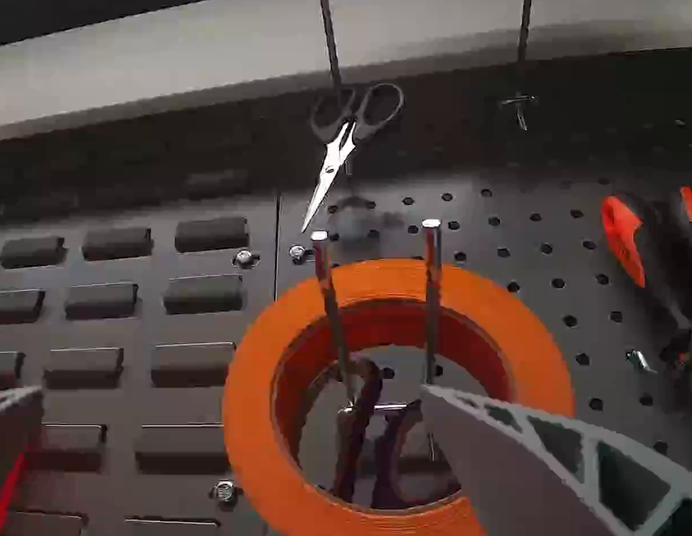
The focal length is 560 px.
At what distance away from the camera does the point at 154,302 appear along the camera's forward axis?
13.87 inches

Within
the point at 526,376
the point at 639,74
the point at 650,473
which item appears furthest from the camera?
the point at 639,74

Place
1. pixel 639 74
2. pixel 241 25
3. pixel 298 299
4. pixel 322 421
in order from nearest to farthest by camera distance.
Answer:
pixel 298 299 < pixel 322 421 < pixel 639 74 < pixel 241 25

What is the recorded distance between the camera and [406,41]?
0.713 m

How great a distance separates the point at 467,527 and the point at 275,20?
0.768m

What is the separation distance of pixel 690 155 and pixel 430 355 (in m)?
0.277

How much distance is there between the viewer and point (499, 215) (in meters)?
0.370

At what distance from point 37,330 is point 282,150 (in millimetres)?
227

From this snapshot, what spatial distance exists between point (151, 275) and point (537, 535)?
1.069 feet

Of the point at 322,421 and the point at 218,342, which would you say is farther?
the point at 218,342

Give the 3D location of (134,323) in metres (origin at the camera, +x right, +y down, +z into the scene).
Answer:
(-0.133, 0.037, 0.343)

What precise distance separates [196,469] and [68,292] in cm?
16.0

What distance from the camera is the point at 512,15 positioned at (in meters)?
0.721

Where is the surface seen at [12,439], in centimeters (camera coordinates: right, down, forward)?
(-5.8, 3.1, 8.8)

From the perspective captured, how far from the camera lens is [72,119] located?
69.1 centimetres

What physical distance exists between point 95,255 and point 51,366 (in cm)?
9.3

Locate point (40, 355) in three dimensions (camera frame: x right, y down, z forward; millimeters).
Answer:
(-196, 59, 332)

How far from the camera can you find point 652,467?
7.6 cm

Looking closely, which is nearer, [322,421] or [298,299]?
[298,299]

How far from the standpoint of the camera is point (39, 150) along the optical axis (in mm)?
467

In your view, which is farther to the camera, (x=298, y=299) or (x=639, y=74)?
(x=639, y=74)

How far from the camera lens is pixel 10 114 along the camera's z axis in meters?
0.725

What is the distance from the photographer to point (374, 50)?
27.85 inches
